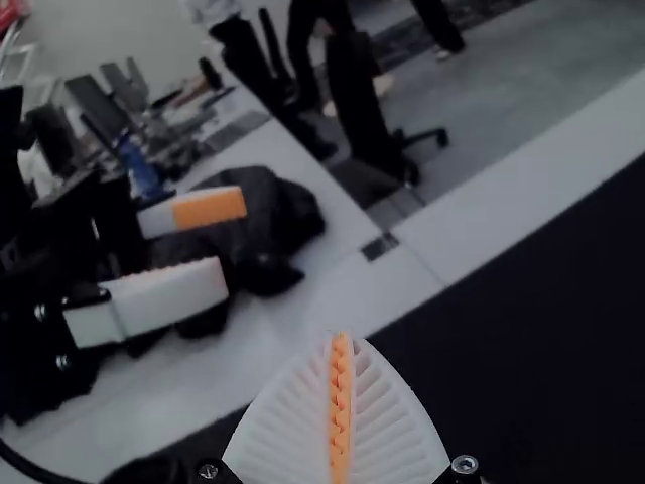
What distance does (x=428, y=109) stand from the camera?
10.537ft

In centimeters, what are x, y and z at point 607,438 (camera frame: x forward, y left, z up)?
(33.3, -20.0, -13.4)

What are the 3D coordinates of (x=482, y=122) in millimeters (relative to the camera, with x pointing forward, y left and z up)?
(2717, -785, 669)

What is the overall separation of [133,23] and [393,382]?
5.21m

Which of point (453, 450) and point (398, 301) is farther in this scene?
point (398, 301)

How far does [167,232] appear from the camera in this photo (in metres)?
0.28

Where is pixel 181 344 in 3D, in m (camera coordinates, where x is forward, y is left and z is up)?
(0.781, 0.216, -0.134)

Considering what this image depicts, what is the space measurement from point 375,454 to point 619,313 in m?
0.39

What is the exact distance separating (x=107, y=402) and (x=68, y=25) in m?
4.67

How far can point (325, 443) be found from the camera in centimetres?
11.2

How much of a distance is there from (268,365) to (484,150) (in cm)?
206.5

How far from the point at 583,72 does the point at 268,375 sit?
2.72 metres

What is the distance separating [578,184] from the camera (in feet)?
1.98

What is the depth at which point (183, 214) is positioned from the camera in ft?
0.92

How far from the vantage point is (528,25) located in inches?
145.79

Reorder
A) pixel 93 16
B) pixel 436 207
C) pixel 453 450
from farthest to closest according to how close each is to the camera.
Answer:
pixel 93 16 → pixel 436 207 → pixel 453 450

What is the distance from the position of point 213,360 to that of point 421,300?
0.957 ft

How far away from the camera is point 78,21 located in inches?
167.12

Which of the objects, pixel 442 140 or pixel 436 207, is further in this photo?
pixel 442 140

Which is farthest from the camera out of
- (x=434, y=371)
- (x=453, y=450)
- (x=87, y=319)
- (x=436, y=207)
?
(x=436, y=207)

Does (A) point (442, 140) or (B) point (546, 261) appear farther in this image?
(A) point (442, 140)

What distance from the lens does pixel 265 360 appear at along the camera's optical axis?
0.65m

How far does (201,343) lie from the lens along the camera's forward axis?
756 millimetres
